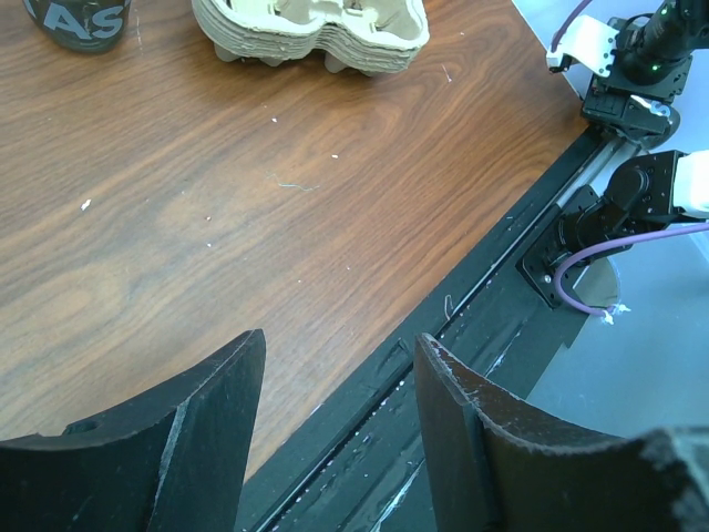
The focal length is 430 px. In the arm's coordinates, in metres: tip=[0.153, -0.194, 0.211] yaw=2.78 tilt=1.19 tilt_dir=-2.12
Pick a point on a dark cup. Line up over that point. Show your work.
Dark cup: at (90, 27)
Spot straight below the gripper: (233, 377)
Error right in the image ≈ -0.128 m
Error up in the image ≈ 0.235 m
Image right, in the arm's axes = (cos(yaw), sin(yaw)) = (cos(2.78), sin(2.78)) = (-0.935, 0.354)
Image up, in the arm's axes = (-sin(yaw), cos(yaw)) = (-0.354, -0.935)
Move = error right × image right + error up × image up = -0.128 × (-0.935, 0.354) + 0.235 × (-0.354, -0.935) = (0.036, -0.265) m
New position = tip + move = (0.153, -0.194) + (0.036, -0.265) = (0.189, -0.459) m
Length of the move = √(0.036² + (-0.265)²) = 0.267 m
Lined up before moving (within 0.02 m)? 0.267 ≥ 0.02, so no
